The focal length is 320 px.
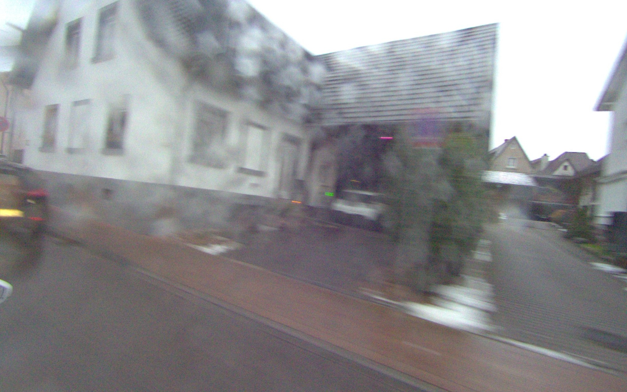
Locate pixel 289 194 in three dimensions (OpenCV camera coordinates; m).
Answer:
(-1.03, -0.40, 12.81)

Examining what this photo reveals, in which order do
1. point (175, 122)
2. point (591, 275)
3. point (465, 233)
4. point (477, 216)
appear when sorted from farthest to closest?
point (591, 275), point (175, 122), point (477, 216), point (465, 233)

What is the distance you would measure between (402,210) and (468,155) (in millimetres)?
1281

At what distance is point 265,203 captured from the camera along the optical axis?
11.4 meters

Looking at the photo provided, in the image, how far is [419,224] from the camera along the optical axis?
15.8 feet

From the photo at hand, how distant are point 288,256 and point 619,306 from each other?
267 inches

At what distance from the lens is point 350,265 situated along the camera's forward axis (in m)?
7.14

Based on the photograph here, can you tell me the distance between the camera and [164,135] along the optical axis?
8102 millimetres

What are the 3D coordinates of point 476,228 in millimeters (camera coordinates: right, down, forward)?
(2514, 363, 5023)

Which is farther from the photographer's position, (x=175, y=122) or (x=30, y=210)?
(x=175, y=122)

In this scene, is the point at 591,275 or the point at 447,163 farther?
the point at 591,275

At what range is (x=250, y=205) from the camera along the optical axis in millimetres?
10973

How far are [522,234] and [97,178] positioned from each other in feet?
67.9

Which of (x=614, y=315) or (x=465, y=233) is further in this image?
(x=614, y=315)

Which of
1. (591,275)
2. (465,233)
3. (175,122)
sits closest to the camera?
(465,233)

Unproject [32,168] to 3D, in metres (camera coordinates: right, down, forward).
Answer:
(-10.90, -1.37, 12.45)

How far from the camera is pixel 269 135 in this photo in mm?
11333

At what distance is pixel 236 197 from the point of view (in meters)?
10.3

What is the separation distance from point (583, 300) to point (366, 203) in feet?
23.5

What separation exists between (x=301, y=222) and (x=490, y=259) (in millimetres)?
6155

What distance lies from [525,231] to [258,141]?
1821 cm

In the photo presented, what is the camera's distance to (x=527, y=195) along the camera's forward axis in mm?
37085

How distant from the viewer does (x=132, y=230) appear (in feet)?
27.1
